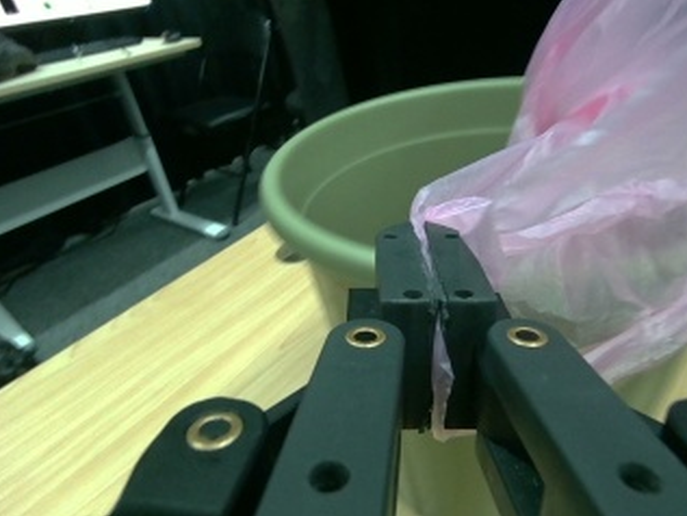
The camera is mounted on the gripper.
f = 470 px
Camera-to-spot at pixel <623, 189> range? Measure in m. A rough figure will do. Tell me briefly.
It's about 0.11 metres away.
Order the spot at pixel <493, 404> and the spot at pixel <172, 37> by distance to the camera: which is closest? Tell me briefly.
It's the spot at pixel <493, 404>.
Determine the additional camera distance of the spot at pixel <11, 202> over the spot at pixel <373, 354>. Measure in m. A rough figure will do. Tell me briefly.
by 1.62 metres
